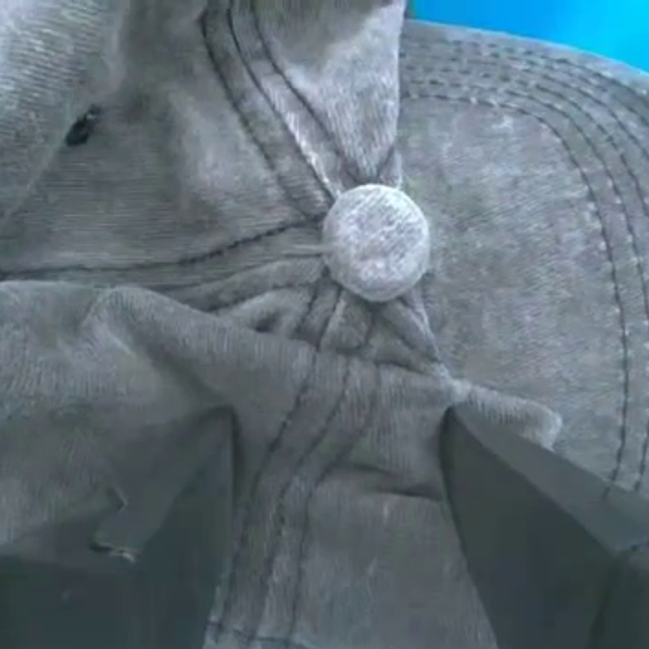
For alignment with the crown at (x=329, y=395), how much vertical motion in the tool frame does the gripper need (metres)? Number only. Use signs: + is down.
-0.011
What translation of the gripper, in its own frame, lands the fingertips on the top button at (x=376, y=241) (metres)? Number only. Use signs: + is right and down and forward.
[+0.005, -0.035, +0.004]
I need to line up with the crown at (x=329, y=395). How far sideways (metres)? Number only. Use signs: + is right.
-0.004
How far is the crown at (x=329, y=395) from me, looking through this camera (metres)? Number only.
0.099
